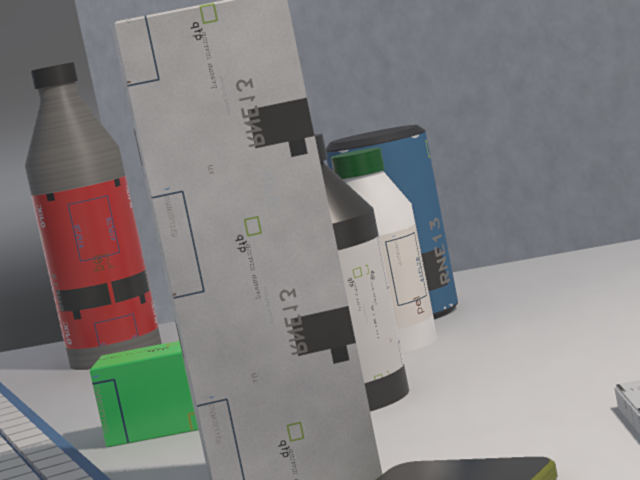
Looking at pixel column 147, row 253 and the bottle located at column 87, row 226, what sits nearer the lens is the bottle located at column 87, row 226.
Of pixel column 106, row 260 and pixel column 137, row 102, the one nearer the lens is pixel column 137, row 102.
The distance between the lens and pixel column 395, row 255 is 87.2 cm.
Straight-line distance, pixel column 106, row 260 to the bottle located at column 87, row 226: 2.6 cm.
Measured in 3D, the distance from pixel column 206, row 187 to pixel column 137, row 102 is 4.3 cm.
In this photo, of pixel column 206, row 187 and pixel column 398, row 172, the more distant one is pixel column 398, row 172.
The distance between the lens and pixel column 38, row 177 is 101.6 cm.
